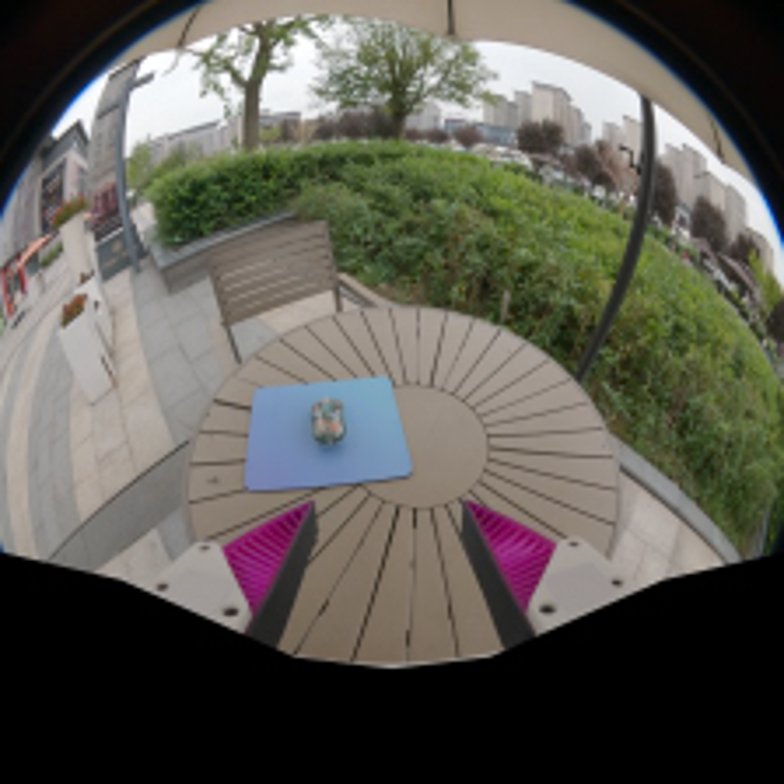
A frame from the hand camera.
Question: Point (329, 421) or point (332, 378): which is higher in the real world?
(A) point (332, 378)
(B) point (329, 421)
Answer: B

